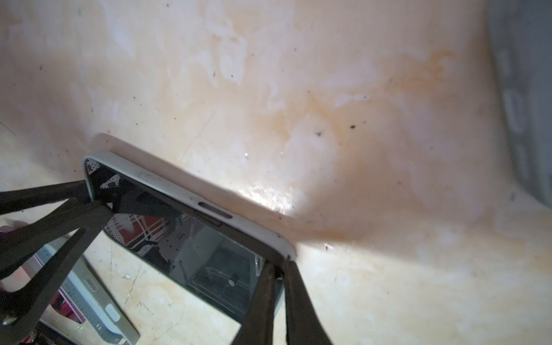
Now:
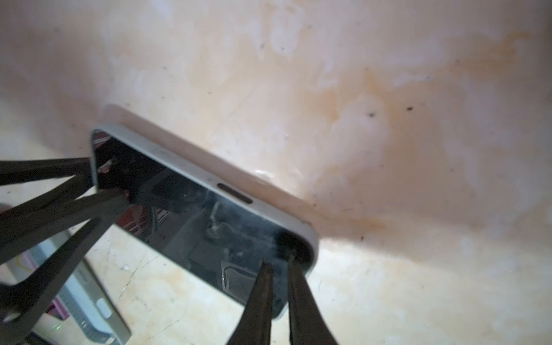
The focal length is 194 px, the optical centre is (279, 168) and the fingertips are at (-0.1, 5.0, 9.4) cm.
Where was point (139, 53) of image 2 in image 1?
[111, 85]
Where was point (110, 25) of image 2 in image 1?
[84, 61]
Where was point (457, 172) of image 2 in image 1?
[404, 184]
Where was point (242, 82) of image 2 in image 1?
[202, 108]
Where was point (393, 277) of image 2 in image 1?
[359, 284]
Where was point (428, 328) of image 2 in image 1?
[398, 331]
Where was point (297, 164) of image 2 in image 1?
[260, 181]
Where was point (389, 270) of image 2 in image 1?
[355, 277]
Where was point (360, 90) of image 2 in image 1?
[306, 112]
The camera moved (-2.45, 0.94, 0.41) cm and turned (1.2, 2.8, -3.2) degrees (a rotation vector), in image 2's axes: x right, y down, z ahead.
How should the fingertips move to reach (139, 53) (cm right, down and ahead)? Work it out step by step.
Same point in image 1: (111, 85)
Lens distortion: small
Without the rotation = (111, 85) rotated by (-1.2, -2.8, 3.2) degrees = (100, 76)
Parallax in x = 100 - 139 = -39 px
Pixels from centre = 100 - 279 = -179 px
Depth = (focal length * move right - pixels from centre * move ahead) / parallax = (194 * (-2.45) - (-179) * 0.41) / (-39) = (-475.3 - (-73.39)) / (-39) = -401.91 / (-39) = 10.3 cm
Right of the camera ≈ -7.5 cm
Down from the camera ≈ -5.7 cm
From the fingertips = (right, down, depth) - fingertips = (-7.5, -5.7, 10.3) - (-0.1, 5.0, 9.4) = (-7.4, -10.7, 0.9) cm
Is that point where the fingertips would close? no
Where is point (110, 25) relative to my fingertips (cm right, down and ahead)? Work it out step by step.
Same point in image 1: (84, 61)
Lens distortion: small
Without the rotation = (84, 61) rotated by (-1.2, -2.8, 3.2) degrees = (73, 50)
Parallax in x = 73 - 110 = -37 px
Pixels from centre = 73 - 279 = -206 px
Depth = (focal length * move right - pixels from centre * move ahead) / parallax = (194 * (-2.45) - (-206) * 0.41) / (-37) = (-475.3 - (-84.46)) / (-37) = -390.84 / (-37) = 10.6 cm
Right of the camera ≈ -9.4 cm
Down from the camera ≈ -7.4 cm
From the fingertips = (right, down, depth) - fingertips = (-9.4, -7.4, 10.6) - (-0.1, 5.0, 9.4) = (-9.3, -12.4, 1.2) cm
Is that point where the fingertips would close? no
